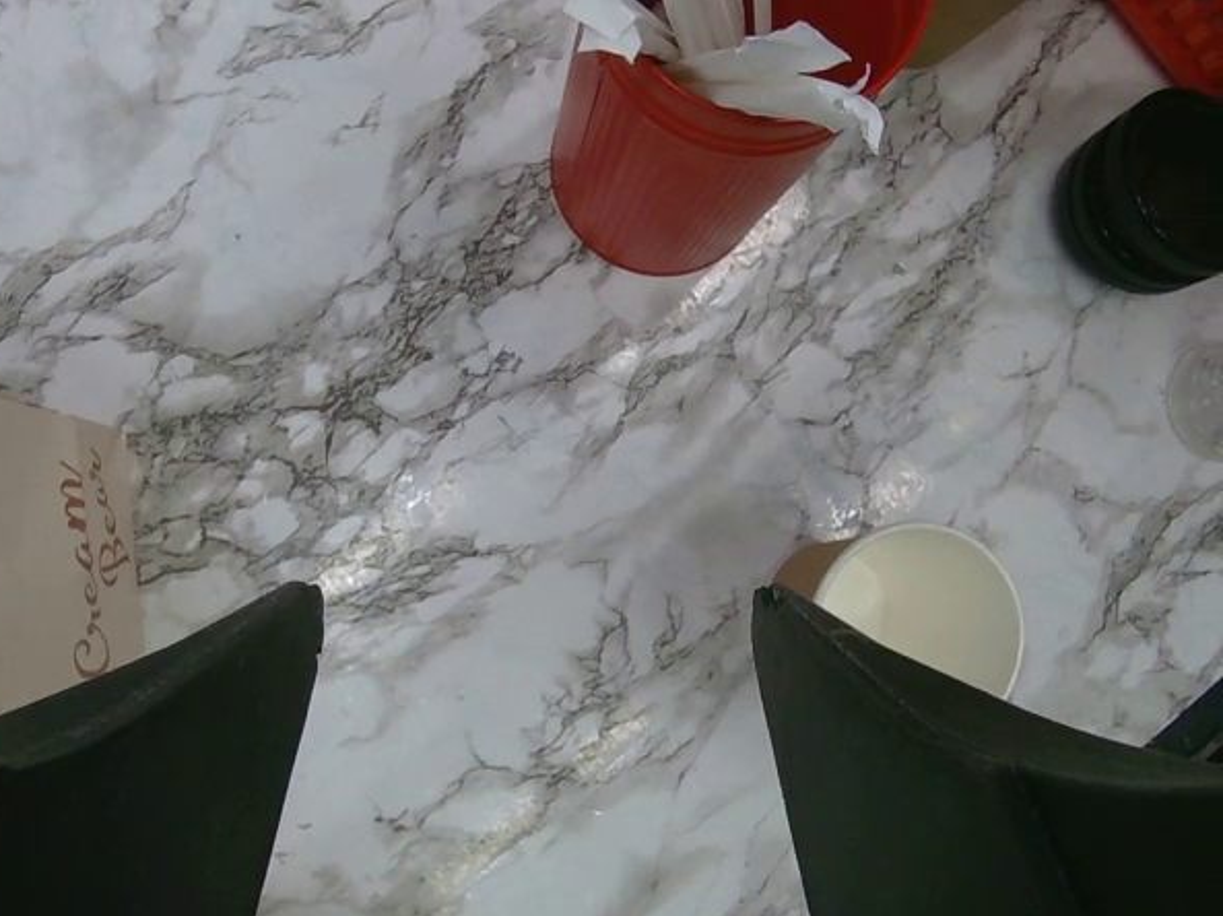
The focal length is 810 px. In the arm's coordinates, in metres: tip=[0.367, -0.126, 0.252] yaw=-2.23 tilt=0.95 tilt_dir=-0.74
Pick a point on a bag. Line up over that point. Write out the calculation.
Bag: at (19, 568)
Where the gripper would land: (501, 576)
Error right in the picture ≈ -0.165 m
Error up in the picture ≈ 0.006 m
Picture right, in the arm's axes = (cos(yaw), sin(yaw)) = (cos(-2.23), sin(-2.23)) = (-0.612, -0.790)
Picture up, in the arm's axes = (-sin(yaw), cos(yaw)) = (0.790, -0.612)
Move = error right · picture right + error up · picture up = -0.165 · (-0.612, -0.790) + 0.006 · (0.790, -0.612) = (0.106, 0.127) m
Target = tip + move = (0.367, -0.126) + (0.106, 0.127) = (0.473, 0.001) m
Distance to move = √(0.106² + 0.127²) = 0.165 m
Lined up before moving (within 0.02 m)? 0.165 ≥ 0.02, so no
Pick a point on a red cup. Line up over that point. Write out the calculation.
Red cup: at (667, 176)
Where the gripper would land: (501, 576)
Error right in the picture ≈ 0.056 m
Error up in the picture ≈ 0.143 m
Picture right, in the arm's axes = (cos(yaw), sin(yaw)) = (cos(-2.23), sin(-2.23)) = (-0.612, -0.790)
Picture up, in the arm's axes = (-sin(yaw), cos(yaw)) = (0.790, -0.612)
Move = error right · picture right + error up · picture up = 0.056 · (-0.612, -0.790) + 0.143 · (0.790, -0.612) = (0.079, -0.132) m
Target = tip + move = (0.367, -0.126) + (0.079, -0.132) = (0.446, -0.258) m
Distance to move = √(0.079² + (-0.132)²) = 0.154 m
Lined up before moving (within 0.02 m)? 0.154 ≥ 0.02, so no
